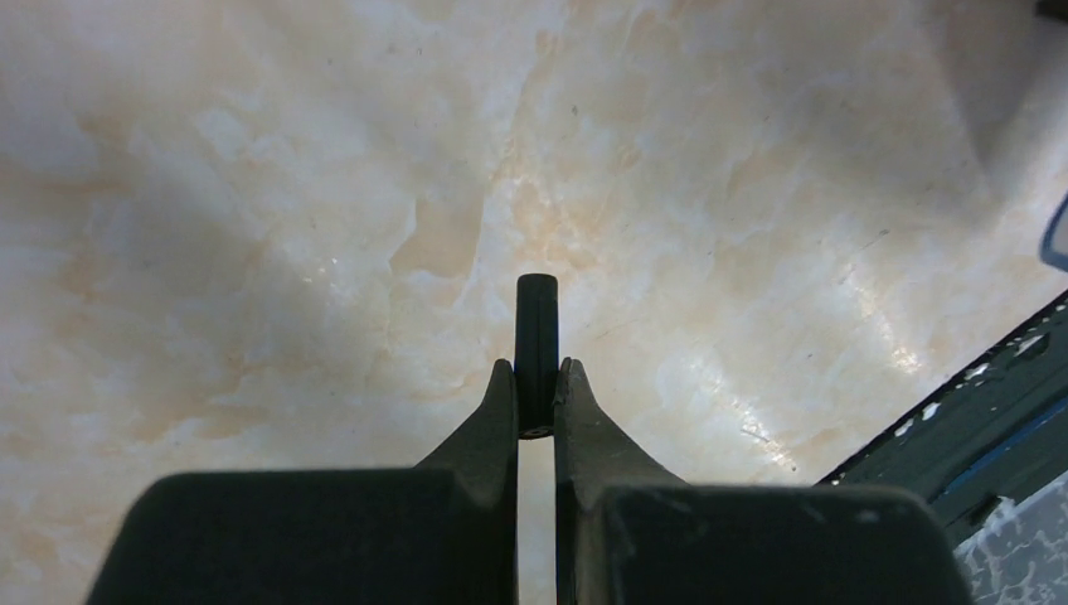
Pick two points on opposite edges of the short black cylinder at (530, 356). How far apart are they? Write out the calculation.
Real size ≈ 1.1 cm
Opposite edges: (515, 356), (558, 356)
Size in the image = 558 − 515 = 43 px
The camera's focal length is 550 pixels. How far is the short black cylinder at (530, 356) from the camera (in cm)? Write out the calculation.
Depth = focal length × real size / size in the image = 550 × 1.1 / 43 = 14.1 cm
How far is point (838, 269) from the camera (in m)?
0.25
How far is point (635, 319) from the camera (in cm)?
23.7
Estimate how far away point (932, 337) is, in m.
0.28
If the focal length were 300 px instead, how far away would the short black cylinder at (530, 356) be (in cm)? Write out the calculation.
Depth = focal length × real size / size in the image = 300 × 1.1 / 43 = 7.7 cm
